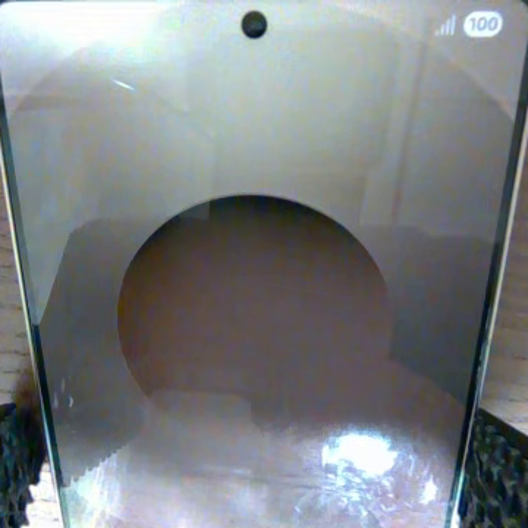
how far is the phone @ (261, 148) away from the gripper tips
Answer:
2.2 inches
